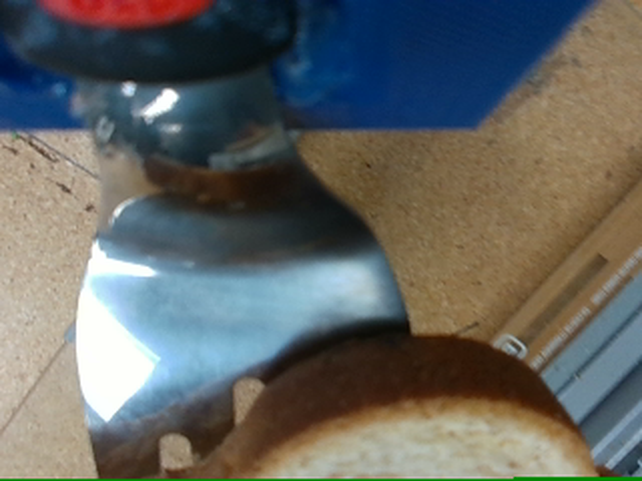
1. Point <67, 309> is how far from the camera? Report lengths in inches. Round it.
11 inches.
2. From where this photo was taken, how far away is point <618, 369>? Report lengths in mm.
235 millimeters.
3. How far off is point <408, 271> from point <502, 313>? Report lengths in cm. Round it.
5 centimeters.
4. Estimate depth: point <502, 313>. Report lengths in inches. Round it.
12 inches.
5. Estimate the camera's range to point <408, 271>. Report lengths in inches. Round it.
11 inches.
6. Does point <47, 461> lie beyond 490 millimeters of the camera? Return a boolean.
False
